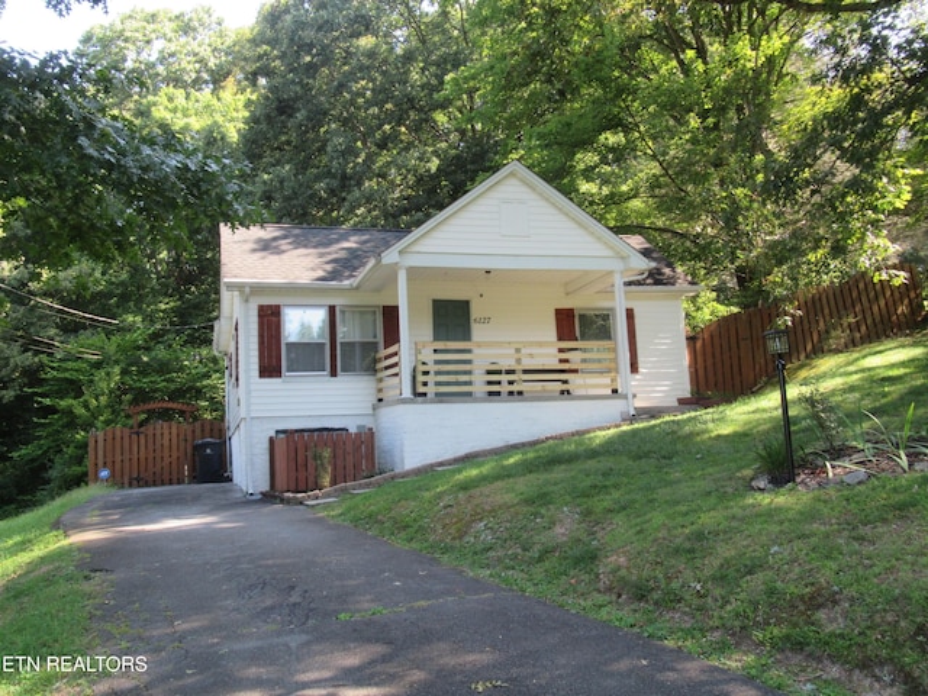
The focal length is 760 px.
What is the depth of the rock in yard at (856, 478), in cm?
591.4
